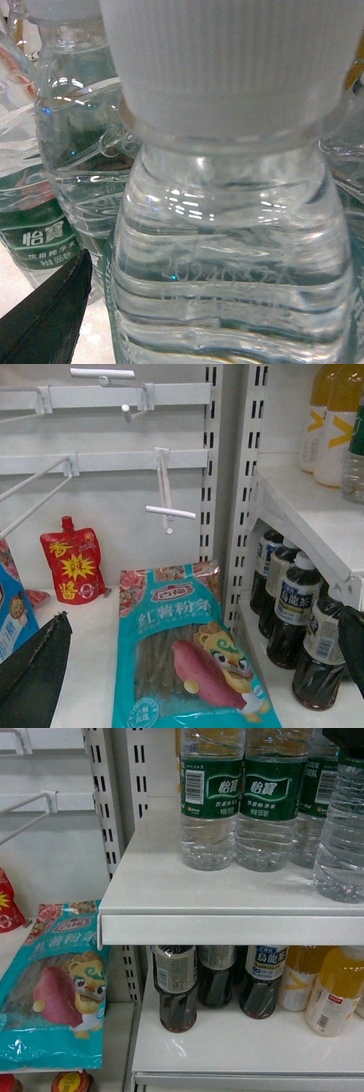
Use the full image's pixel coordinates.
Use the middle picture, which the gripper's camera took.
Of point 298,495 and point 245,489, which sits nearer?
point 298,495

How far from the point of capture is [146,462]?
1.780 ft

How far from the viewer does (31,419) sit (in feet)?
1.66

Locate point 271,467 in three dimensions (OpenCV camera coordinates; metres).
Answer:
(0.158, -0.139, 0.586)

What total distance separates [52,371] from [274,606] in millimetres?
516

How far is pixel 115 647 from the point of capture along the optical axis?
1.720ft

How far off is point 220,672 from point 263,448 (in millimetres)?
384

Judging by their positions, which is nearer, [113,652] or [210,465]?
[113,652]

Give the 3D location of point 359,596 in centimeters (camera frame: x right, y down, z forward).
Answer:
(15.0, 4.3, 27.9)

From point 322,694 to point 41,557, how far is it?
535mm

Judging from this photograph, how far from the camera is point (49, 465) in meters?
0.52

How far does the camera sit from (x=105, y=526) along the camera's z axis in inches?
24.17

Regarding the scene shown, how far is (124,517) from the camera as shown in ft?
2.01

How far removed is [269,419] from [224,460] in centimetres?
10.4

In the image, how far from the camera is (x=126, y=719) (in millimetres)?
393

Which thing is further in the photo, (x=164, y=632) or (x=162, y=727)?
(x=164, y=632)

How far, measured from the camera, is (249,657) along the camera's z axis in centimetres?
61.8
